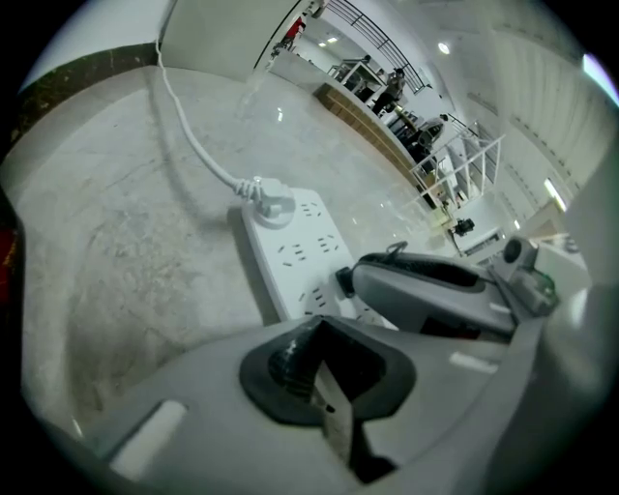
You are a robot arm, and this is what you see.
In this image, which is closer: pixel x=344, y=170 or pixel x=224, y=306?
Pixel x=224, y=306 is nearer.
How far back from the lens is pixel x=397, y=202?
57.7 centimeters or so.
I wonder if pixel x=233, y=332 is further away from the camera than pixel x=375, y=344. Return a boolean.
true
